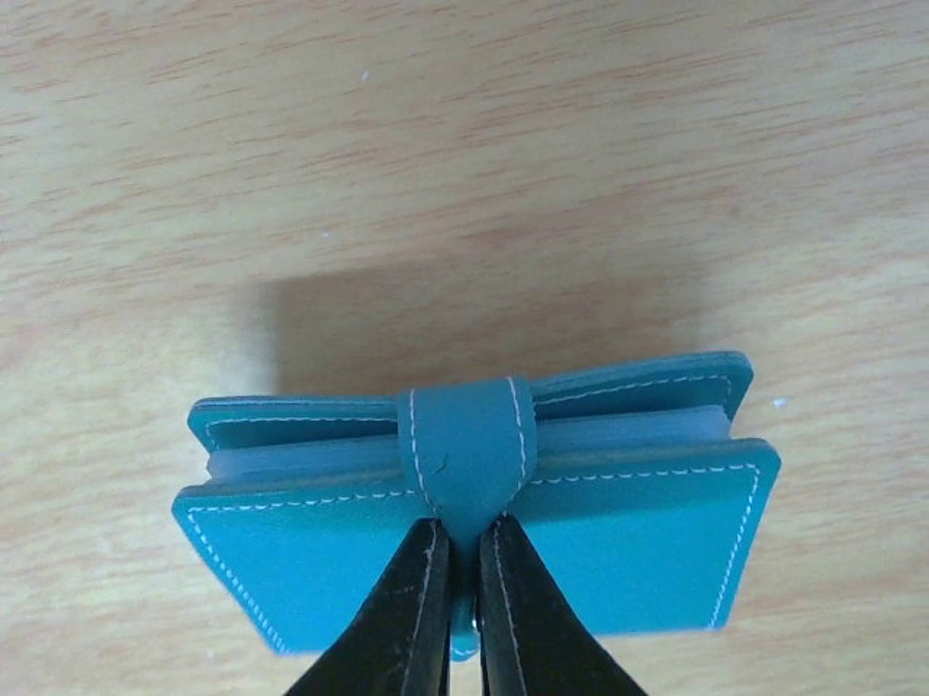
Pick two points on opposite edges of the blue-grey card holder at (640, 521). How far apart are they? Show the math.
Real size ≈ 9.9 cm
Edges: (190, 542), (771, 488)
Apparent size = √((771 - 190)² + (542 - 488)²) = 584 px
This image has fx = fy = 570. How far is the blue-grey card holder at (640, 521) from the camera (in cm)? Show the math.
Distance = focal length · real size / apparent size = 570 · 9.9 / 584 = 9.7 cm
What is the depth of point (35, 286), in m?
0.123
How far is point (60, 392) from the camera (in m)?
0.132
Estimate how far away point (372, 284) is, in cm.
12.2
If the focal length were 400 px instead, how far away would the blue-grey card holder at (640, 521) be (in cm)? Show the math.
Distance = focal length · real size / apparent size = 400 · 9.9 / 584 = 6.8 cm
